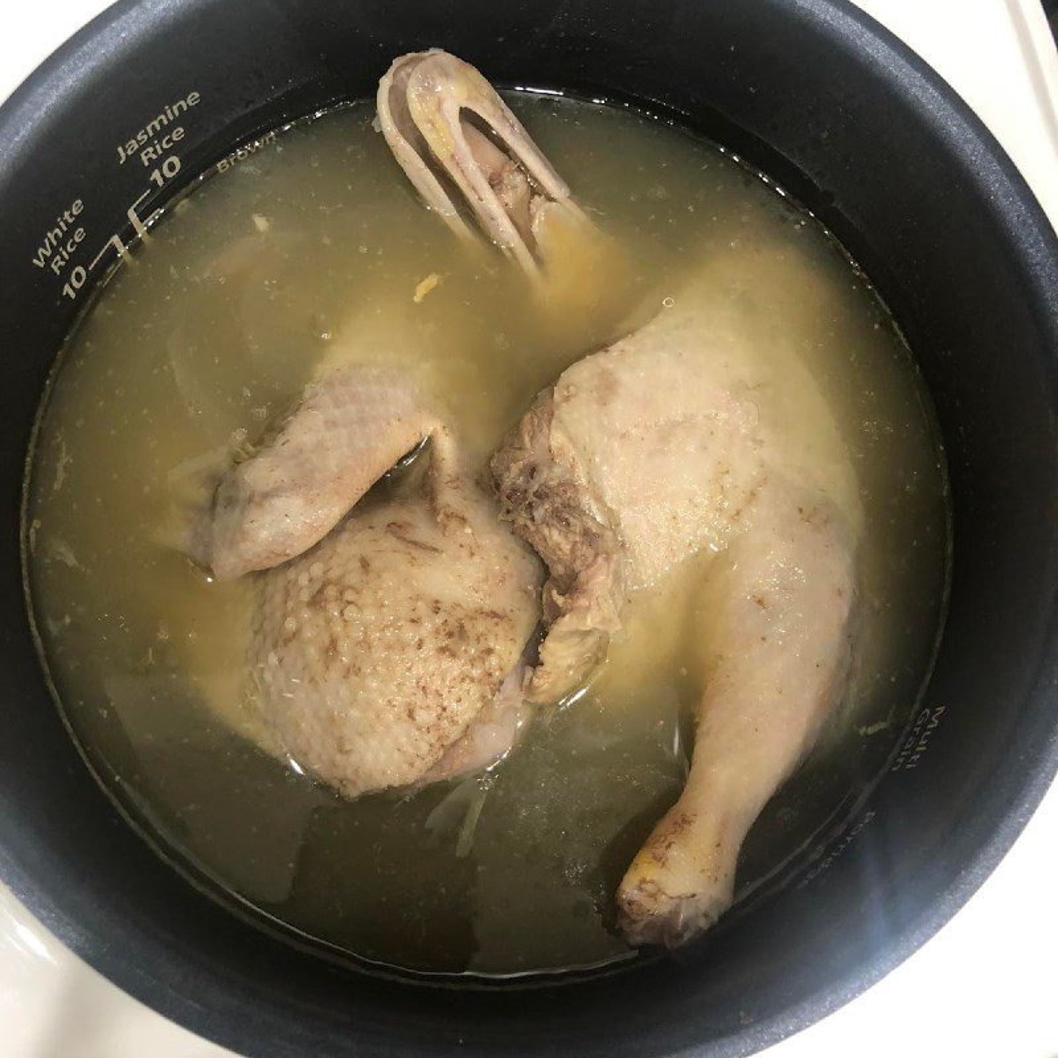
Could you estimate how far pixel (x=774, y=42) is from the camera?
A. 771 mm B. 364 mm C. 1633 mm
B. 364 mm
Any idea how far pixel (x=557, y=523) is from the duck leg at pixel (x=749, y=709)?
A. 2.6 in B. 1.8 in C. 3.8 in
A. 2.6 in
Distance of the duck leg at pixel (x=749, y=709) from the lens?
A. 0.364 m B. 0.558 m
A. 0.364 m
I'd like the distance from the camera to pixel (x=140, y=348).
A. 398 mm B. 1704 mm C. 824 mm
A. 398 mm
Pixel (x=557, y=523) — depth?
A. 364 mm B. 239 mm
A. 364 mm
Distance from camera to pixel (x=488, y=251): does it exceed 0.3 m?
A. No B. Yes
B. Yes
